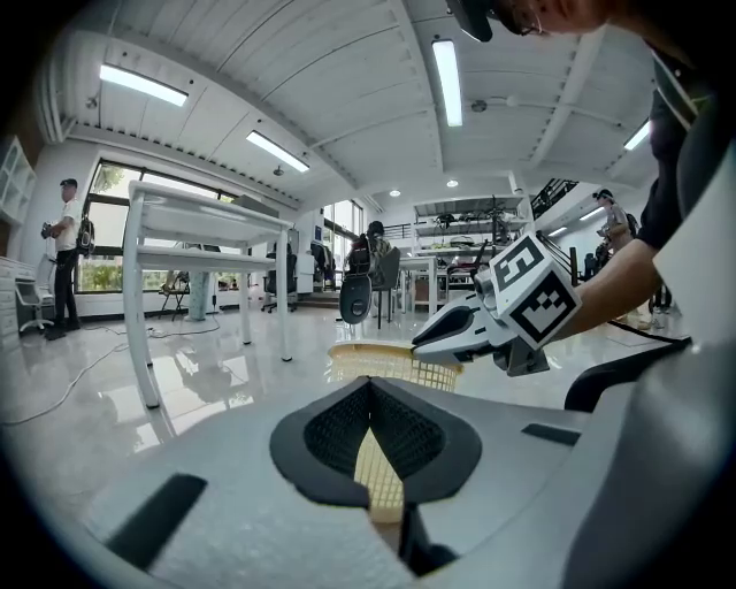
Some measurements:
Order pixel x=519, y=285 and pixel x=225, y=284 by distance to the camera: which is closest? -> pixel x=519, y=285
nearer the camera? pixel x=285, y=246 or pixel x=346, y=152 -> pixel x=285, y=246
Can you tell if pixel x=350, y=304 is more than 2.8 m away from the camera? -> no
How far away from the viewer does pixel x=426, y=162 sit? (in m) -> approximately 2.98 m
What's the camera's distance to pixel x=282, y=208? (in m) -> approximately 4.27 m
